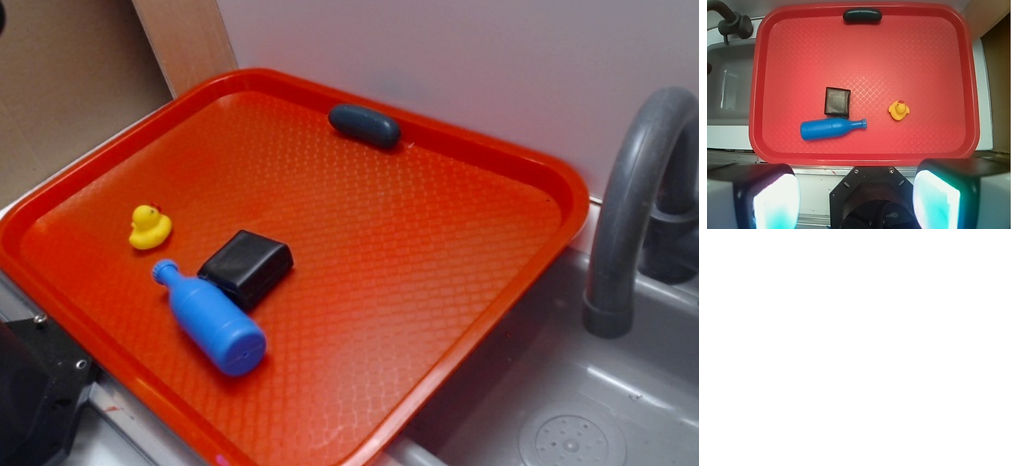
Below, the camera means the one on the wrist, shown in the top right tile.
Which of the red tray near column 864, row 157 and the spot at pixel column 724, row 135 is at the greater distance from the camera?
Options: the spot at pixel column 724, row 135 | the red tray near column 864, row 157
the spot at pixel column 724, row 135
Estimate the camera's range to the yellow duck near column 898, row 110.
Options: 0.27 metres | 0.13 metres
0.27 metres
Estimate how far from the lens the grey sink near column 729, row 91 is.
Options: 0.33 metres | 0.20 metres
0.33 metres
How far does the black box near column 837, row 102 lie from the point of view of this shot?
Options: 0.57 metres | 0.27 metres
0.27 metres
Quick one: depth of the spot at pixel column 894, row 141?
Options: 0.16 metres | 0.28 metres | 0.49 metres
0.28 metres
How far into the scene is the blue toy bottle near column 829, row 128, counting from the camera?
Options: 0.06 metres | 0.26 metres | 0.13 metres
0.26 metres
